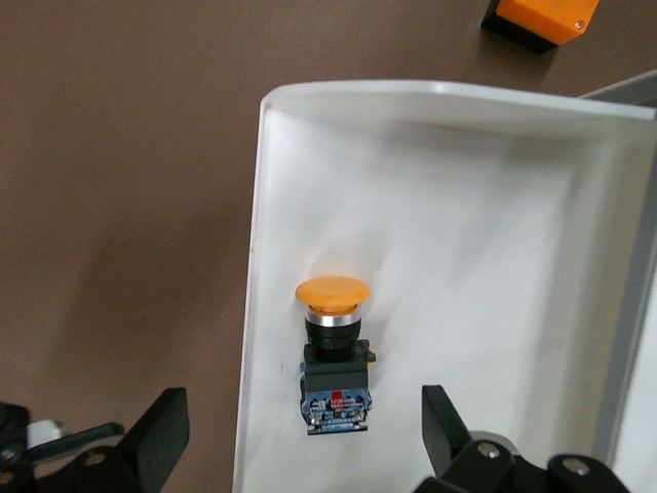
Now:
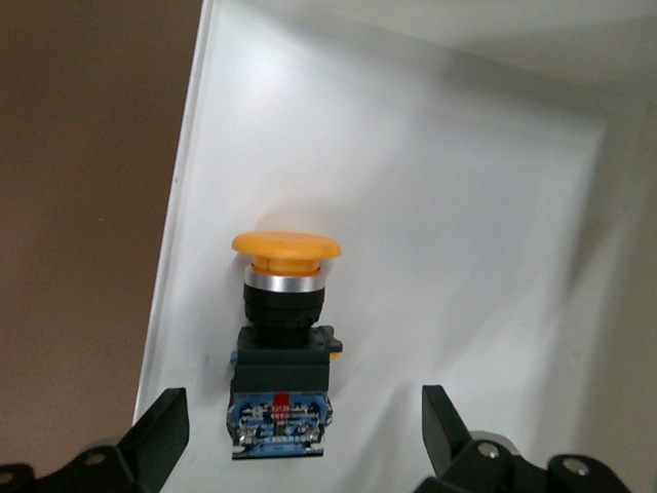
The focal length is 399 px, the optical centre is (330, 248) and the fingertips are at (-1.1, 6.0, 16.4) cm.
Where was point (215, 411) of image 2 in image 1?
[290, 402]
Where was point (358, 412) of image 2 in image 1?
[392, 396]
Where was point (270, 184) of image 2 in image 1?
[317, 243]
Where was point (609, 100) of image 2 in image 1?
[576, 148]
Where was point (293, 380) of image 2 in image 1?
[343, 383]
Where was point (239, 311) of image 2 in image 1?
[303, 334]
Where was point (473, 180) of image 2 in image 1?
[469, 223]
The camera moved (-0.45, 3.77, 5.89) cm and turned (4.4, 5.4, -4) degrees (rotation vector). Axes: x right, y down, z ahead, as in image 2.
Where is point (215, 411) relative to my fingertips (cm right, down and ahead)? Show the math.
Match in image 1: (290, 402)
Lens distortion: small
Corrected for the turn = (290, 402) rotated by (-4.4, -5.4, 4) degrees = (237, 436)
Parallax in y = 436 − 411 = 25 px
Pixels from centre = 436 − 248 = 188 px
Depth = (focal length × move down − pixels from centre × move ahead) ÷ parallax = (399 × 3.77 − 188 × 5.89) ÷ 25 = (1504.23 − 1107.32) ÷ 25 = 396.91 ÷ 25 = 15.9 cm
Right of the camera = (x − centre x) × depth ÷ focal length = (215 − 330) × 15.9 ÷ 399 = -4.6 cm
Down from the camera = (y − centre y) × depth ÷ focal length = (411 − 248) × 15.9 ÷ 399 = 6.5 cm
From the fingertips = (right, down, depth) − fingertips = (-4.6, 6.5, 15.9) − (-1.1, 6.0, 16.4) = (-3.5, 0.5, -0.5) cm
Is that point where the fingertips would close? maybe
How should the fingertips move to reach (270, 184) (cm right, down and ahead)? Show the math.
Match in image 1: (317, 243)
Lens distortion: small
Corrected for the turn = (317, 243) rotated by (-4.4, -5.4, 4) degrees = (278, 272)
Parallax in y = 272 − 184 = 88 px
Pixels from centre = 272 − 248 = 24 px
Depth = (focal length × move down − pixels from centre × move ahead) ÷ parallax = (399 × 3.77 − 24 × 5.89) ÷ 88 = (1504.23 − 141.36) ÷ 88 = 1362.87 ÷ 88 = 15.5 cm
Right of the camera = (x − centre x) × depth ÷ focal length = (270 − 330) × 15.5 ÷ 399 = -2.3 cm
Down from the camera = (y − centre y) × depth ÷ focal length = (184 − 248) × 15.5 ÷ 399 = -2.5 cm
From the fingertips = (right, down, depth) − fingertips = (-2.3, -2.5, 15.5) − (-1.1, 6.0, 16.4) = (-1.2, -8.5, -0.9) cm
Is that point where the fingertips would close? no
